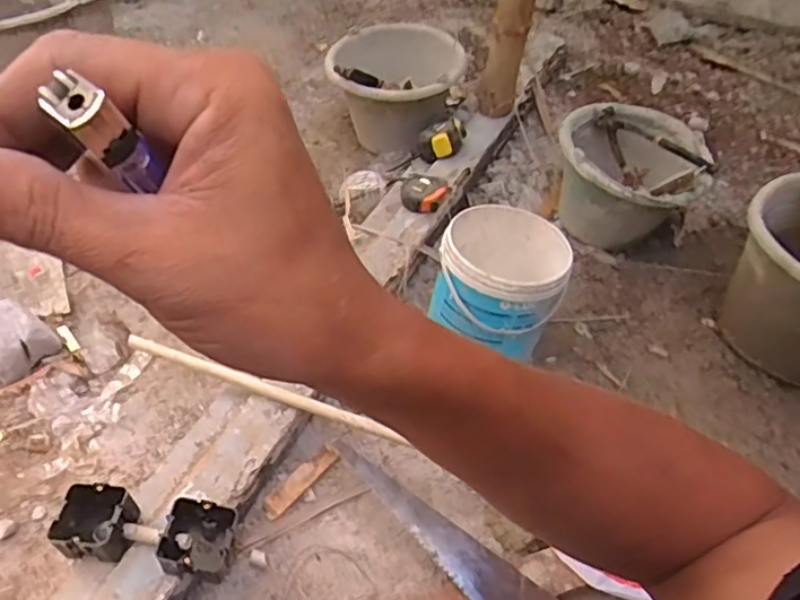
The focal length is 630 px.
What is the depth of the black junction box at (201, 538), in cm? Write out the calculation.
Opposite edges: (202, 499), (202, 577)
True size ≈ 8.3 cm
Size in the image = 577 - 499 = 78 px
Depth = focal length · true size / size in the image = 630 · 8.3 / 78 = 67.0 cm
